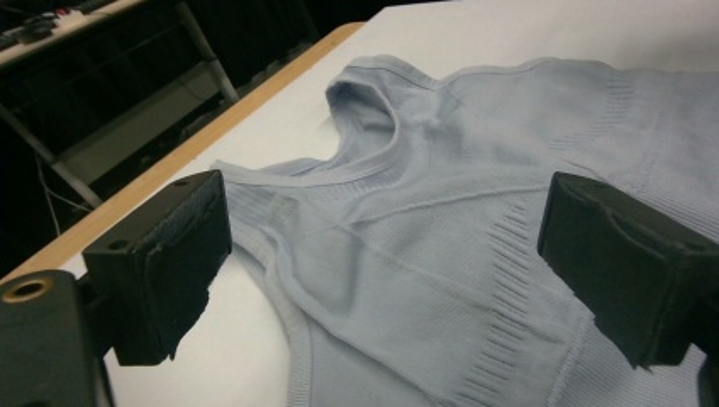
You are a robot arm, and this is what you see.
> Which sits further from the lens, the point at (x=68, y=212) or the point at (x=56, y=289)?
point at (x=68, y=212)
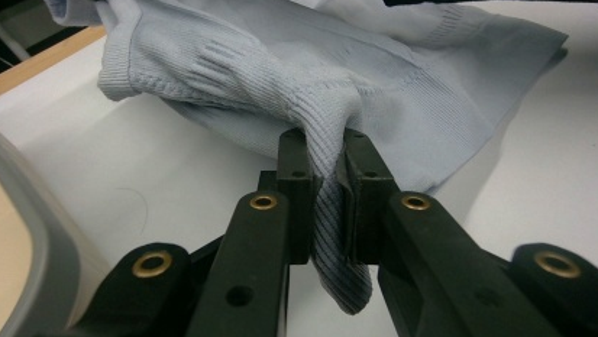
> Which sits further from the lens, the point at (x=346, y=285) or the point at (x=545, y=184)?
point at (x=545, y=184)
